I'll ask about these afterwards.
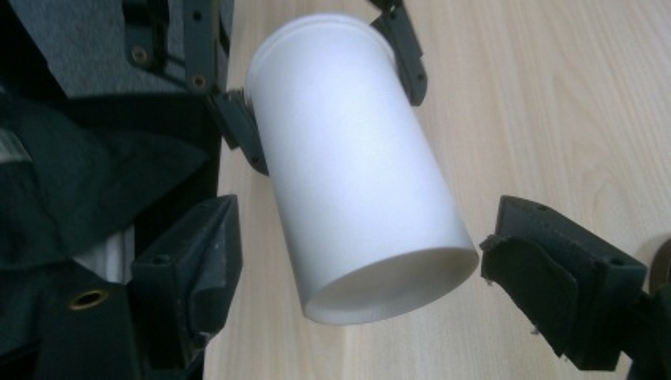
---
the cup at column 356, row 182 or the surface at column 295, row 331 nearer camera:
The cup at column 356, row 182
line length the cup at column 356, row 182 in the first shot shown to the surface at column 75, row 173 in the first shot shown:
29.2 centimetres
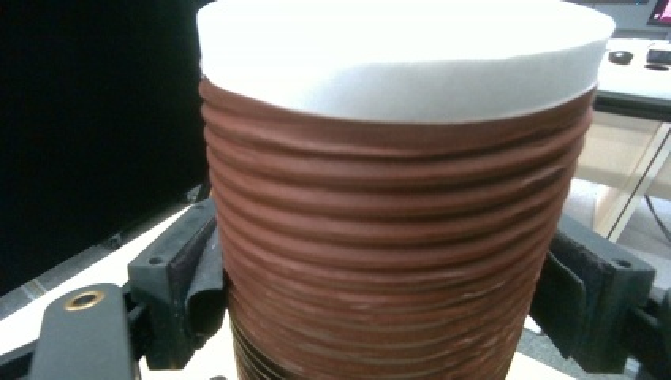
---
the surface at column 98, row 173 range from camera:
80.8 centimetres
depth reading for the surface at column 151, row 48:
83.4 centimetres
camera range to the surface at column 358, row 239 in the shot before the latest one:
9.1 centimetres
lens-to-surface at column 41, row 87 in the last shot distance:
66.9 centimetres
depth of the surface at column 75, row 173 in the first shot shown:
28.5 centimetres
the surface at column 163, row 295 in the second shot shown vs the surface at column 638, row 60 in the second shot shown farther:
The surface at column 638, row 60 in the second shot shown
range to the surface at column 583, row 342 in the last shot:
6.9 centimetres
